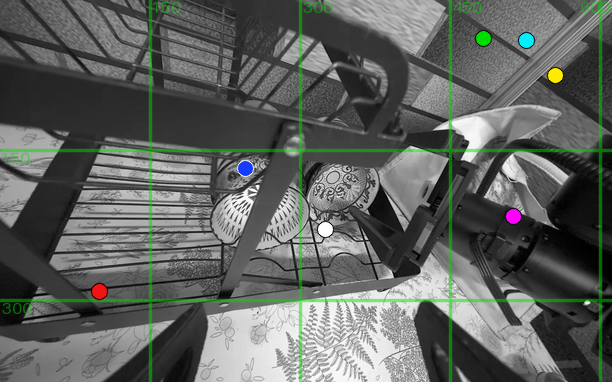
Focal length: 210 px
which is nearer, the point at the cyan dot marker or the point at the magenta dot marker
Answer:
The point at the magenta dot marker is closer.
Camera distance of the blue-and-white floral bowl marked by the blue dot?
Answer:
About 0.228 metres from the camera.
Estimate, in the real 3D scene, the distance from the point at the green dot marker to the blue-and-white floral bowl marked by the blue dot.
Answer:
I get 0.564 metres.
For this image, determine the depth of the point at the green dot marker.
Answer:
0.454 metres or so.
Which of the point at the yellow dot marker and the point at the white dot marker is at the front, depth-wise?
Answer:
The point at the white dot marker is nearer the lens.
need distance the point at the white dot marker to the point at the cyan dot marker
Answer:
Roughly 0.591 metres in a straight line.
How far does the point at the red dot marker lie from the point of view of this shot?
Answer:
Its depth is about 0.214 metres.
